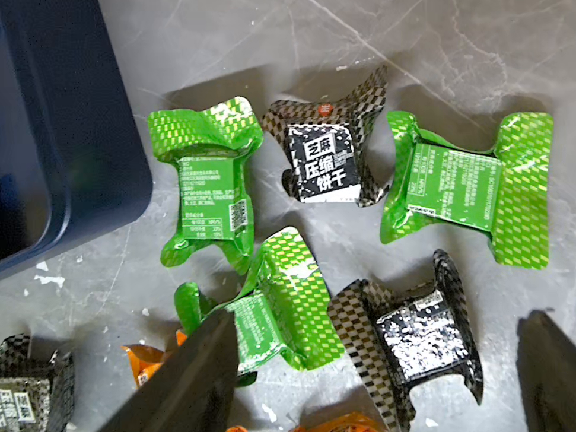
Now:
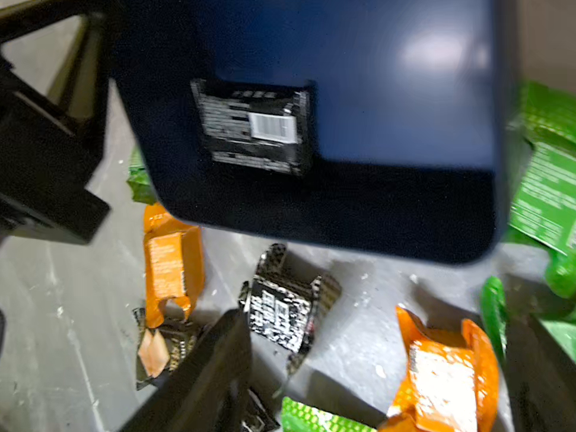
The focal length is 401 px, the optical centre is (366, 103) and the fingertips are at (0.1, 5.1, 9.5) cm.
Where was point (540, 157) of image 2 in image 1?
[186, 170]
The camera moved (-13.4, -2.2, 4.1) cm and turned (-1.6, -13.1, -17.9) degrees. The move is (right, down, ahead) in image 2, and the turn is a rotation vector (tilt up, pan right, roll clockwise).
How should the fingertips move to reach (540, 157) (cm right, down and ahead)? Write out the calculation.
Match in image 1: (186, 170)
Lens distortion: small
With the camera's turn undone = (186, 170) rotated by (1.6, 13.1, 17.9) degrees = (278, 114)
Disparity in x = 278 - 540 = -262 px
Pixels from centre = 278 - 366 = -88 px
Depth = (focal length * move right - pixels from centre * move ahead) / disparity = (401 * (-13.4) - (-88) * 4.1) / (-262) = (-5373.4 - (-360.8)) / (-262) = -5012.6 / (-262) = 19.1 cm
Right of the camera ≈ 8.2 cm
Down from the camera ≈ 2.4 cm
Offset = (right, down, depth) - fingertips = (8.2, 2.4, 19.1) - (0.1, 5.1, 9.5) = (8.1, -2.7, 9.6) cm
Between the fingers? no
